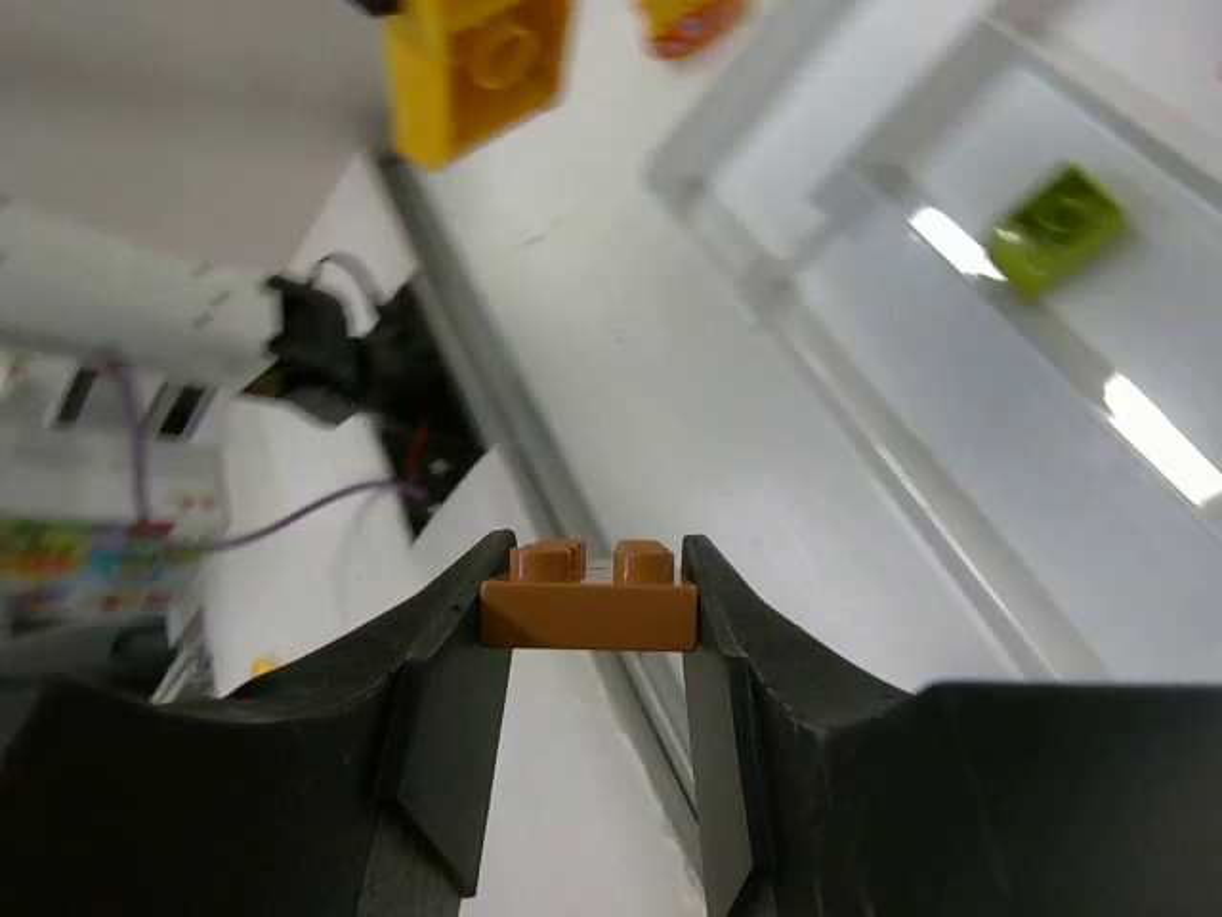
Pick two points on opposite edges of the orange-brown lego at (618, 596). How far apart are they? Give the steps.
Physical span ~ 3.2 cm
Edge pixels: (482, 596), (695, 596)
Apparent span = 695 - 482 = 213 px
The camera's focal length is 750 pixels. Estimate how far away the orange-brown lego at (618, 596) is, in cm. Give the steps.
Distance from the camera = focal length * physical span / apparent span = 750 * 3.2 / 213 = 11.3 cm
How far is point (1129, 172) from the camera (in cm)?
30.6
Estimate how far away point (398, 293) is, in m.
0.655
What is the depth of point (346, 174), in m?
0.763
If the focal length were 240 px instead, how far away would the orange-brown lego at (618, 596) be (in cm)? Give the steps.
Distance from the camera = focal length * physical span / apparent span = 240 * 3.2 / 213 = 3.6 cm
